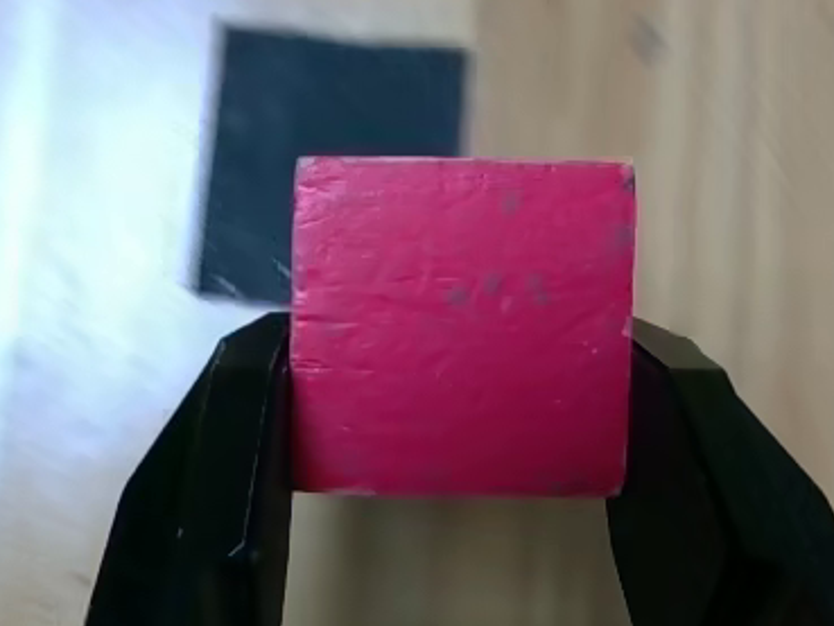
the red block width estimate = 3.9 centimeters
